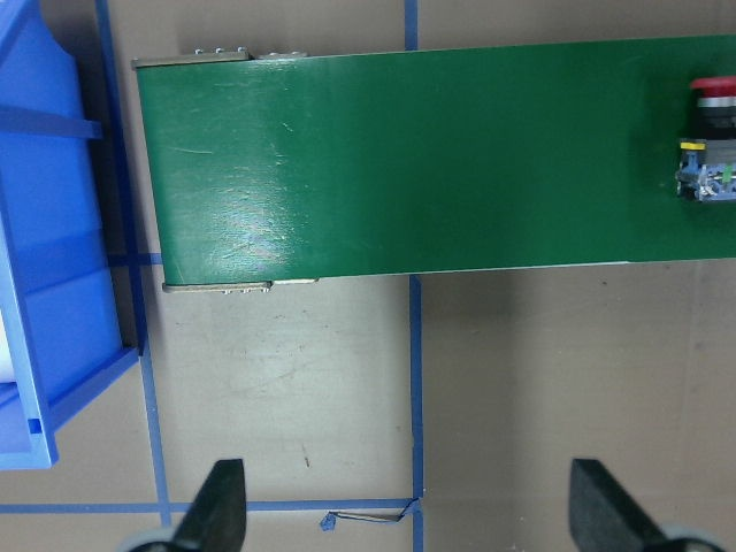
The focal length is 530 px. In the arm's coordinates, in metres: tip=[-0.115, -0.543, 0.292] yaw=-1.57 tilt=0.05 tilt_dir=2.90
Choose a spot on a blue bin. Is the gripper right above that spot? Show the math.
Blue bin: pixel (62, 351)
Spot straight below the gripper: (392, 288)
Error right in the image: about -0.236 m
Error up in the image: about -0.024 m
Image right, in the arm's axes = (cos(yaw), sin(yaw)) = (cos(-1.57), sin(-1.57)) = (0.001, -1.000)
Image up, in the arm's axes = (-sin(yaw), cos(yaw)) = (1.000, 0.001)
Move = error right * image right + error up * image up = -0.236 * (0.001, -1.000) + (-0.024) * (1.000, 0.001) = (-0.024, 0.236) m
New position = tip + move = (-0.115, -0.543) + (-0.024, 0.236) = (-0.139, -0.307) m
Distance to move = sqrt((-0.024)^2 + 0.236^2) = 0.237 m
Lined up (within 0.02 m)? 0.237 >= 0.02, so no
